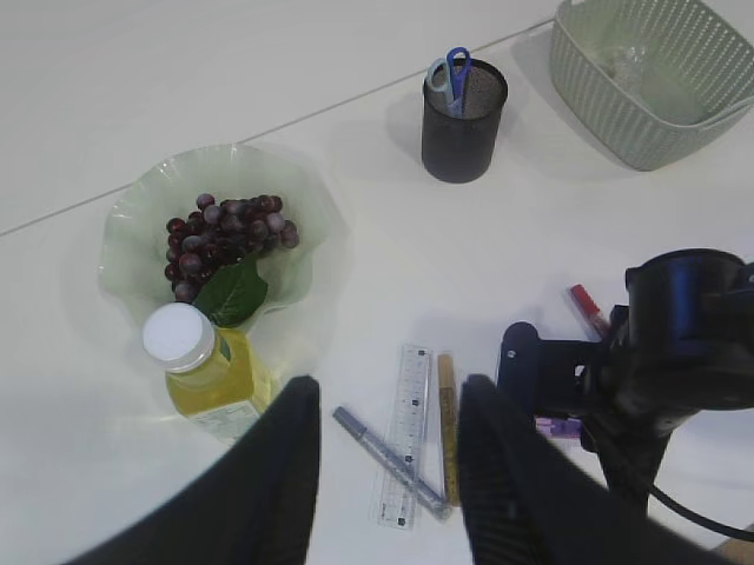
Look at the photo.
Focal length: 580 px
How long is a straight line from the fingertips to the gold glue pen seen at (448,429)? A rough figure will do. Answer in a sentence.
The distance separating the gold glue pen seen at (448,429) from the fingertips is 41 cm.

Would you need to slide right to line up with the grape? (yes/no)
no

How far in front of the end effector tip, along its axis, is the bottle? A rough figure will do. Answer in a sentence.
The gripper's remaining advance to be level with the bottle is 23 cm.

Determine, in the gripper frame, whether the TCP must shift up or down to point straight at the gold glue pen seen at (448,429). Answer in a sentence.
In gripper coordinates, pointing straight at the gold glue pen seen at (448,429) requires the gripper to move down.

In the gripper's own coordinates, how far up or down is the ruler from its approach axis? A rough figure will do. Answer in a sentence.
In the gripper's own frame, the ruler's up/down displacement from the approach line is 25 cm down.

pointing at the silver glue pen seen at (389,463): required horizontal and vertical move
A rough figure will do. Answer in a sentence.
Relative to where the gripper currently aims, the silver glue pen seen at (389,463) lies 1 cm right and 27 cm down.

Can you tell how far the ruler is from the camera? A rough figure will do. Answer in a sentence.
The ruler is at a depth of 52 cm.

